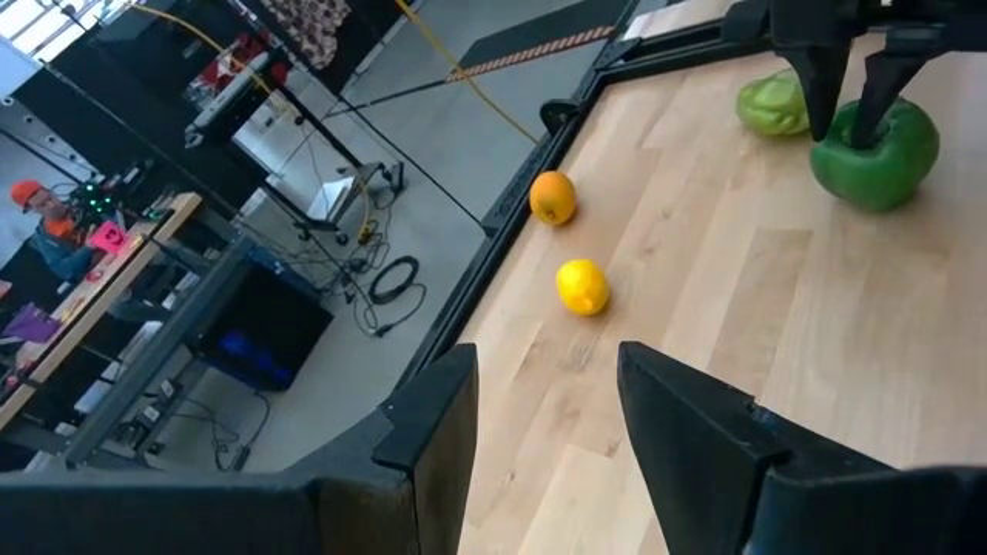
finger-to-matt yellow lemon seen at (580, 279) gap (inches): 15.7
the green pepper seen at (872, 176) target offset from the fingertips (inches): 10.6 right, then 0.2 up, then 11.0 forward
